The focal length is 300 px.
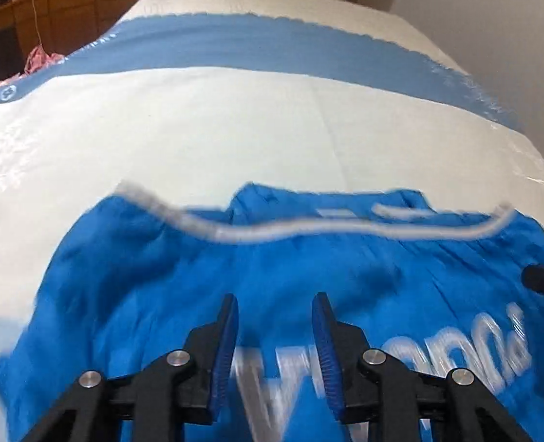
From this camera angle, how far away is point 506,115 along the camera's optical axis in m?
0.561

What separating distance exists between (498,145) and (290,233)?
493 millimetres

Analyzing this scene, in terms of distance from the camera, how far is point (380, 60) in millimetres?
517

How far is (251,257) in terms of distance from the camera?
18.3cm

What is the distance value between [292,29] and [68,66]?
0.434m

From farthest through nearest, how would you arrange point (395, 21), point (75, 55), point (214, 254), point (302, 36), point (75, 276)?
point (395, 21) > point (302, 36) > point (75, 55) > point (214, 254) > point (75, 276)

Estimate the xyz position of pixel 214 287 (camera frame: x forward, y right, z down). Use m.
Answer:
(0.169, -0.034, 0.039)

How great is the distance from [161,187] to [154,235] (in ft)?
0.289

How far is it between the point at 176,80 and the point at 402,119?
313 mm

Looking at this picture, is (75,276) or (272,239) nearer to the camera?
(75,276)

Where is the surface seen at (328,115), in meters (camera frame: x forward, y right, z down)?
(0.349, 0.070, -0.129)

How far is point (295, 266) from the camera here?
0.595 ft

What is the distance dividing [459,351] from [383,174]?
0.197 metres

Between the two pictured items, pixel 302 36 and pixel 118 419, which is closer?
pixel 118 419

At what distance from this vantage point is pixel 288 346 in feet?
0.509

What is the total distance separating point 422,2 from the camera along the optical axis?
135.0 cm

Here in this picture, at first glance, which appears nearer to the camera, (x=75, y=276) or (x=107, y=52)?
(x=75, y=276)

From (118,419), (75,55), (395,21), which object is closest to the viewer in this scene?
(118,419)

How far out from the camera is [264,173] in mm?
274

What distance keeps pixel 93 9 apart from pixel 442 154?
2.201 m

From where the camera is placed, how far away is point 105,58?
0.371 m

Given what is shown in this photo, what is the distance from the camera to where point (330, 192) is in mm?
273

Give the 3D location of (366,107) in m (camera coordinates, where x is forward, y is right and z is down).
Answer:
(0.379, 0.131, -0.156)
